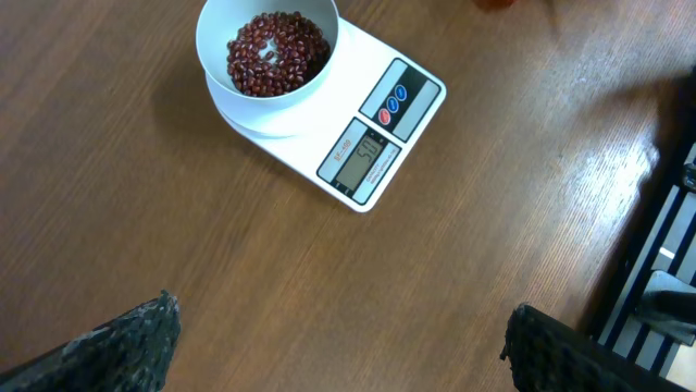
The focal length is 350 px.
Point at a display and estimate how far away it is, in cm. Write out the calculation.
Position in the image: (368, 150)
Opposite edges: (344, 185), (374, 141)
Size in pixels = sqrt((374 - 344)^2 + (185 - 141)^2) = 53 px
Physical size ≈ 5.1 cm
Depth = focal length * physical size / size in pixels = 350 * 5.1 / 53 = 33.7 cm
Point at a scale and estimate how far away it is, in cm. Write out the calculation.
Position in the image: (344, 139)
Opposite edges: (278, 158), (362, 31)
Size in pixels = sqrt((362 - 278)^2 + (158 - 31)^2) = 152 px
Physical size ≈ 15.2 cm
Depth = focal length * physical size / size in pixels = 350 * 15.2 / 152 = 35.0 cm
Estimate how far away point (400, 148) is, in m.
0.340
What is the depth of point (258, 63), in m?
0.325
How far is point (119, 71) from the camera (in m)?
0.386
